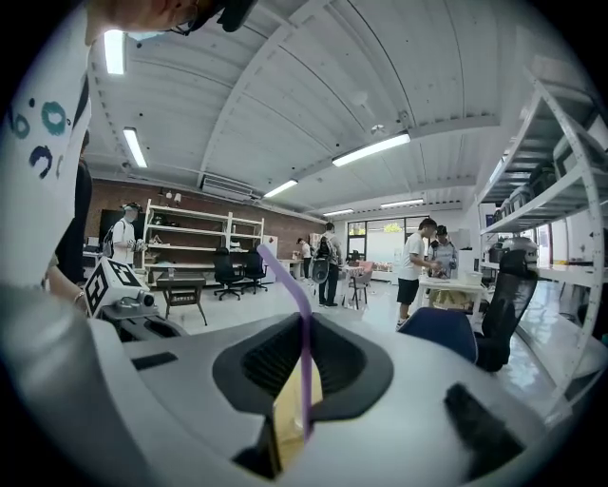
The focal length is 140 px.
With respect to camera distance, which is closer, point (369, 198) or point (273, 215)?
point (369, 198)

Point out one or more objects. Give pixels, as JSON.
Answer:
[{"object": "purple straw", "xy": [305, 372]}]

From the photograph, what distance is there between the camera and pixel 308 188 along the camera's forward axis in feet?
13.762

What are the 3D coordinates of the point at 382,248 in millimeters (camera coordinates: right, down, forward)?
(3084, 276, 5428)

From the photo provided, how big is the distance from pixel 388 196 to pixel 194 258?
5.707 m

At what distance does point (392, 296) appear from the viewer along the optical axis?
3530 millimetres

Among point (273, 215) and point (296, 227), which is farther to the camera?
point (296, 227)

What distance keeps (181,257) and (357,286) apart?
4.436 m

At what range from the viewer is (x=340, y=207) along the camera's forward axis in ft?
17.222

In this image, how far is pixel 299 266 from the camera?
5.759 m

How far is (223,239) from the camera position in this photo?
3935 millimetres

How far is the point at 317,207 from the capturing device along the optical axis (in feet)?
17.916

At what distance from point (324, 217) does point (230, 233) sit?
4.037 meters

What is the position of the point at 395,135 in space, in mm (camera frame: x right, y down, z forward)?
(1150, -1369, 1422)

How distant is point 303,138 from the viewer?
7.001 feet

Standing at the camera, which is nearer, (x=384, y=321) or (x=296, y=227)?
(x=384, y=321)

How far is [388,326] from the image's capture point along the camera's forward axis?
6.434 ft

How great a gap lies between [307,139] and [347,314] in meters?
3.241
